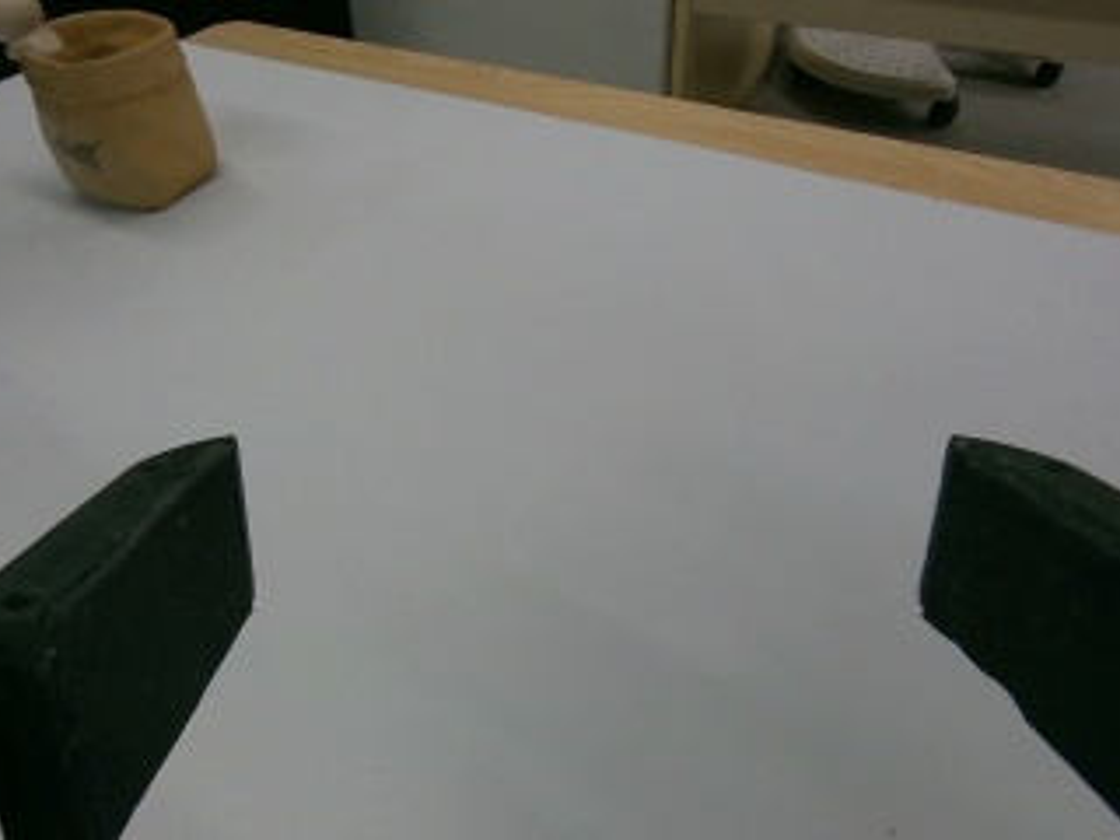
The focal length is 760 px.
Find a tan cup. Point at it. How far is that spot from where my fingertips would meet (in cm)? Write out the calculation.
Where the fingertips would meet: at (576, 463), depth ≈ 11.2 cm
Tan cup: at (124, 120), depth ≈ 36.3 cm
Forward = object depth − fingertip depth = 36.3 − 11.2 = 25.1 cm
Right of the fingertips ≈ -19.7 cm
Down from the fingertips ≈ -15.0 cm
Distance = √(forward² + right² + down²) = √(25.1² + (-19.7)² + (-15.0)²) = 35.3 cm
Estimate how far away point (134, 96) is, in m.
0.36
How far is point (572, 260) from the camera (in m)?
0.34
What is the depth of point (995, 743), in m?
0.18
